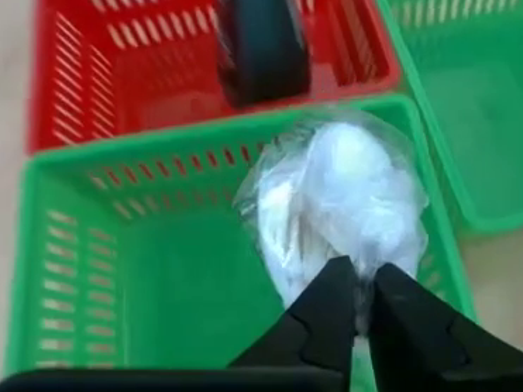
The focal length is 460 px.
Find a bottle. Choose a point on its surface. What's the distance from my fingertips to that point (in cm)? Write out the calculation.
Where the fingertips would meet: at (361, 274), depth ≈ 10.9 cm
Bottle: at (264, 51), depth ≈ 18.3 cm
Forward = object depth − fingertip depth = 18.3 − 10.9 = 7.4 cm
Right of the fingertips ≈ -3.2 cm
Down from the fingertips ≈ -7.7 cm
Straight-line distance = √(forward² + right² + down²) = √(7.4² + (-3.2)² + (-7.7)²) = 11.1 cm
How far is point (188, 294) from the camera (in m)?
0.21
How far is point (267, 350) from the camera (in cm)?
6.3
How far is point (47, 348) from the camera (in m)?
0.16
